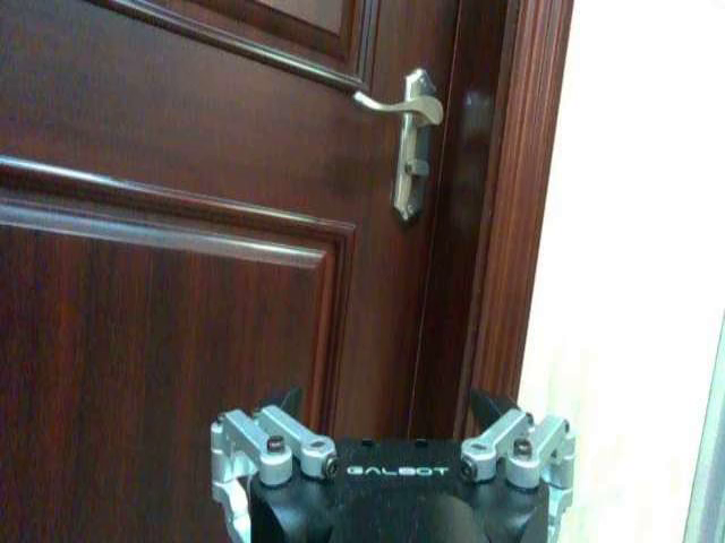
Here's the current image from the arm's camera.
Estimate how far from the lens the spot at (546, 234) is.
492 mm
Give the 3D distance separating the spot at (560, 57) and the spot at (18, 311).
613 mm
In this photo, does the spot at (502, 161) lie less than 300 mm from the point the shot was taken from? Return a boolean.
false
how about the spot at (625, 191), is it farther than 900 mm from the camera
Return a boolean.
false
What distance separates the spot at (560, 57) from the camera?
444 mm
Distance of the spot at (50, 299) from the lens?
355 mm
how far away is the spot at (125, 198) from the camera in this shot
369 mm
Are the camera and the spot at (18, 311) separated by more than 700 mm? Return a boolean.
false
